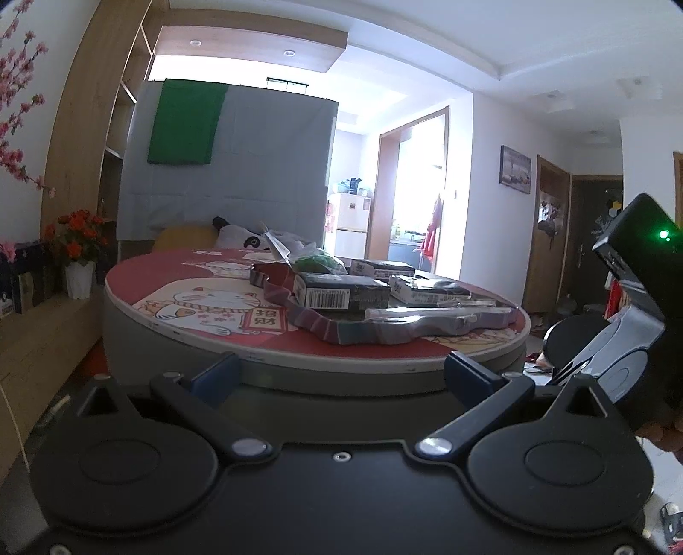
Going by depth from the camera, is pixel [571, 201] the nearer one relative to pixel [263, 121]? Answer: no
What distance separates pixel [340, 37] from the camera? Roughly is fine. Spell it out. Answer: one hundred eighty-five centimetres
Note to self: check how much farther pixel [532, 197] is from the camera than pixel [336, 401]. Roughly is fine. Spell it out. Answer: two hundred seventy-two centimetres
Tell me how far into the scene pixel [521, 295] sits, measured from the camera. Roughly is fine. Spell it out. Answer: three hundred five centimetres
What's the depth to pixel [550, 211]? Roughly is fine. Spell it out. Answer: three hundred five centimetres
